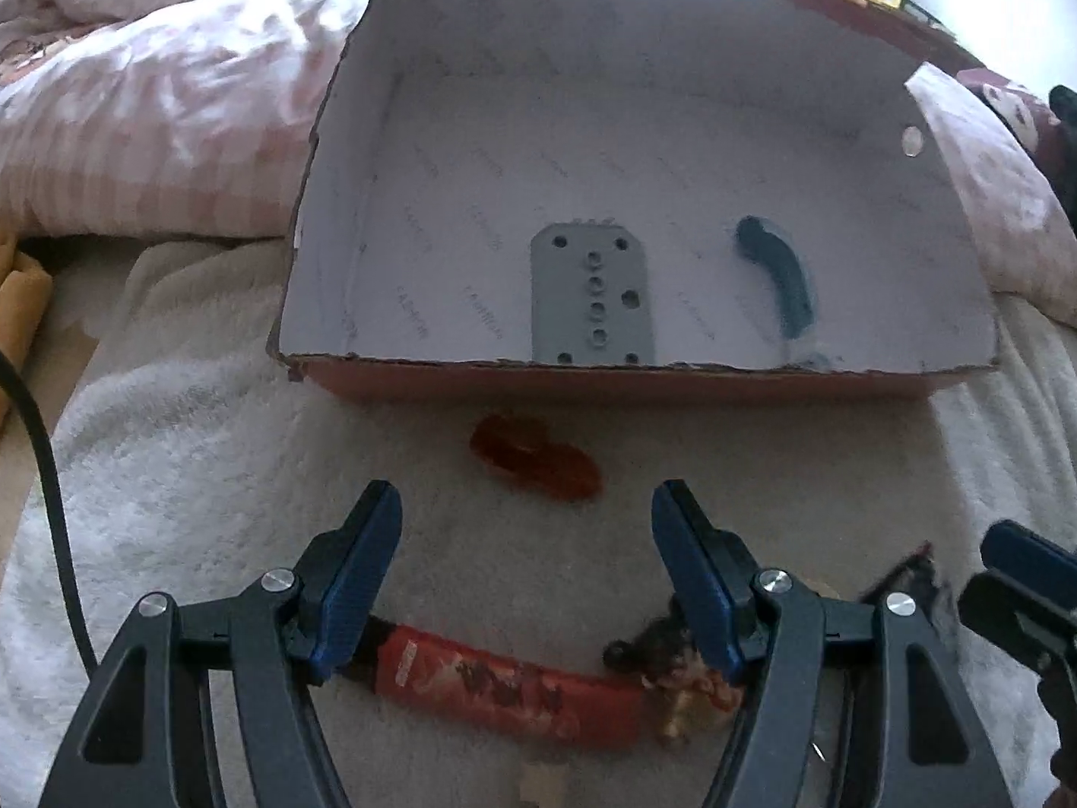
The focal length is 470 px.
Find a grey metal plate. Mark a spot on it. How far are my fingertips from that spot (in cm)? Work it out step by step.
Where the fingertips would meet: at (523, 487), depth ~ 13.1 cm
Grey metal plate: at (588, 268), depth ~ 16.8 cm
Forward = object depth - fingertip depth = 16.8 - 13.1 = 3.7 cm
Right of the fingertips ~ 2.4 cm
Down from the fingertips ~ -7.0 cm
Total distance = sqrt(forward**2 + right**2 + down**2) = sqrt(3.7**2 + 2.4**2 + (-7.0)**2) = 8.3 cm
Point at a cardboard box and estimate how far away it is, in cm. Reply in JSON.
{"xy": [529, 73], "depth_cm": 20.1}
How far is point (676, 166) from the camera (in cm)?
19.0
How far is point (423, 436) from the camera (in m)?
0.150
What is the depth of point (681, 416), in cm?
15.6
